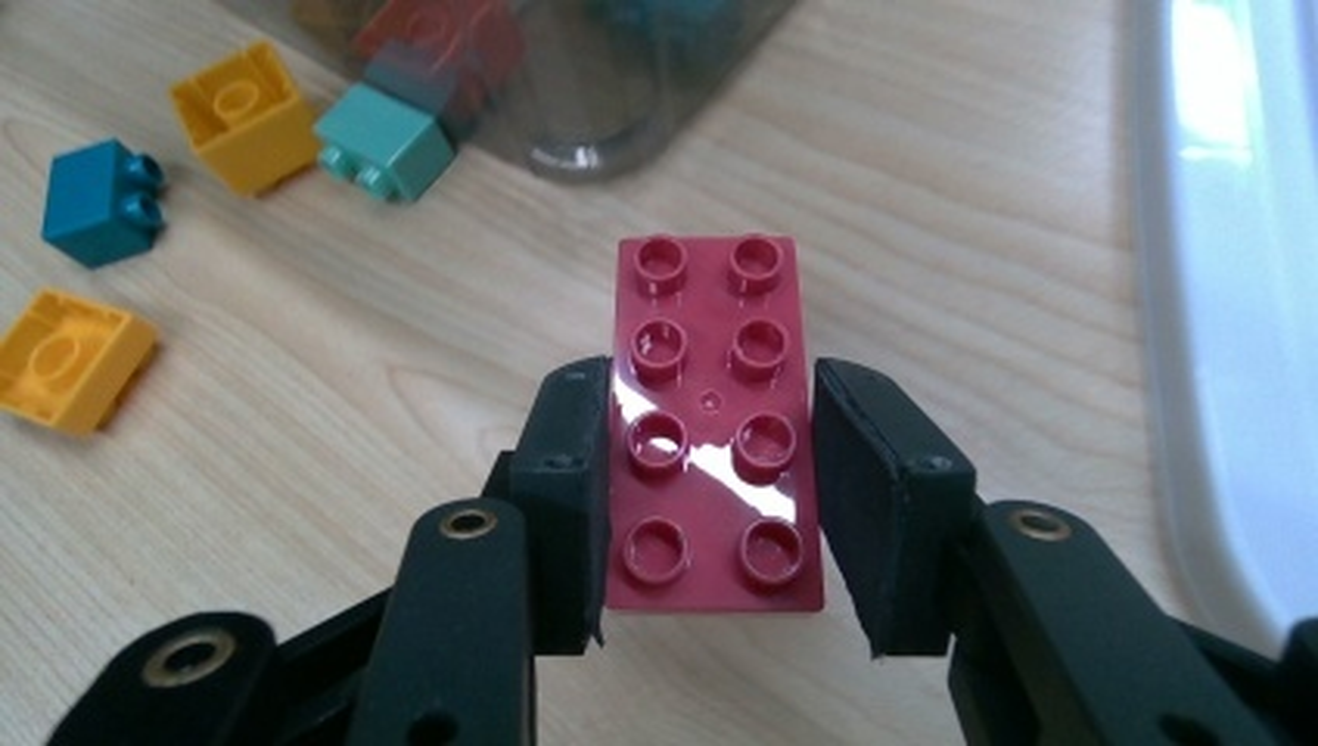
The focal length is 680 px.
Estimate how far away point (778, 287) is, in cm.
10.6
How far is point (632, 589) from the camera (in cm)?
8.7
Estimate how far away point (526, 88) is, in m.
0.150
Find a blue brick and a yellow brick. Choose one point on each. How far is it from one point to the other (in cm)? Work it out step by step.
Blue brick: pixel (104, 225), depth ≈ 18.3 cm
Yellow brick: pixel (76, 346), depth ≈ 16.8 cm
Difference across the image ≈ 3.4 cm
Depth difference = 18.3 - 16.8 = 1.5 cm
Distance = √(difference across the image² + depth difference²) = √(3.4² + 1.5²) = 3.7 cm
